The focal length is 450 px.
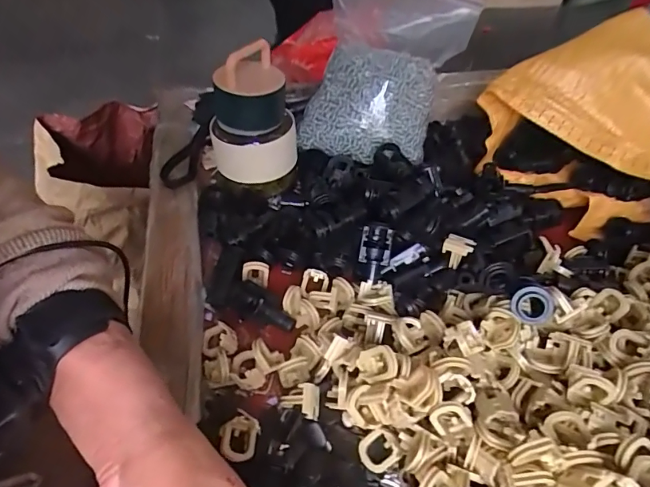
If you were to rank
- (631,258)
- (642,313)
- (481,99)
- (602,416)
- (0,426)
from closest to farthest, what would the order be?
1. (0,426)
2. (602,416)
3. (642,313)
4. (631,258)
5. (481,99)

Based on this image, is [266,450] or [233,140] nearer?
[266,450]

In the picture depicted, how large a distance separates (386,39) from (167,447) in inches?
17.41

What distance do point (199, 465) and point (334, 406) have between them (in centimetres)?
11.7

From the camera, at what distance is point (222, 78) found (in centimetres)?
36.9

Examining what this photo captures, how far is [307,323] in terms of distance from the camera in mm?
359

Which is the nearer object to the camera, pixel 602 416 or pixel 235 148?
pixel 602 416

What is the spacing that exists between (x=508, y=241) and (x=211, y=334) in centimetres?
24.7

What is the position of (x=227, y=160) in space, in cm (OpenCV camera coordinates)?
(-8.9, -7.6, 41.2)

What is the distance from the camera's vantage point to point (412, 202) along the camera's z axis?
0.371m

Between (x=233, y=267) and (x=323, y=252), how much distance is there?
7.5 centimetres

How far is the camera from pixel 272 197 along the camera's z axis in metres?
0.442

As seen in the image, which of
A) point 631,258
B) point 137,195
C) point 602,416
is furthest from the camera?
point 137,195

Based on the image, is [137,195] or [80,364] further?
[137,195]

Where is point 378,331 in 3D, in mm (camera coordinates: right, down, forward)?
(39, 64, 329)

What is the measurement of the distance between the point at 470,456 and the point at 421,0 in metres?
0.439

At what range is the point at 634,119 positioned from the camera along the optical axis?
1.349 feet

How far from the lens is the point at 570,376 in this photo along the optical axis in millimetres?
285

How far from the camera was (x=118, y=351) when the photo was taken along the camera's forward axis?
23.5 centimetres

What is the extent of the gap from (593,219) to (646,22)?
191 mm

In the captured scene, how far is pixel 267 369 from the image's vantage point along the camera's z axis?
0.319 meters

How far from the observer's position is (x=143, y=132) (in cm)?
87.5

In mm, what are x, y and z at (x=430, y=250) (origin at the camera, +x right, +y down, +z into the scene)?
(86, 5, 368)
